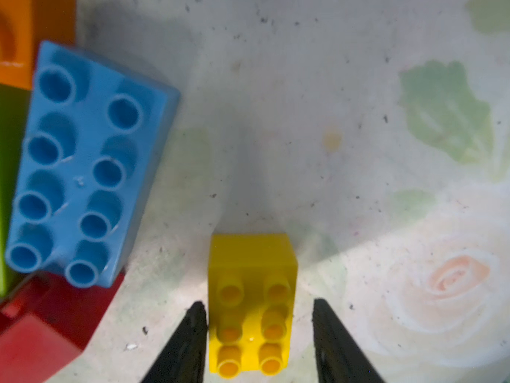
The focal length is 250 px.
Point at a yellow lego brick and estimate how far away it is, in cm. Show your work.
Position in the image: (251, 326)
Edge pixels: (208, 305), (293, 305)
Span in the image = 293 - 208 = 85 px
Physical span ≈ 2.9 cm
Depth = focal length * physical span / span in the image = 250 * 2.9 / 85 = 8.5 cm
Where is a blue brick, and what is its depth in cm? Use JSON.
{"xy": [100, 118], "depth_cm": 6.8}
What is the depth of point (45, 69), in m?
0.063
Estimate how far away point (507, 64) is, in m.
0.095
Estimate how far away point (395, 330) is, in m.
0.130
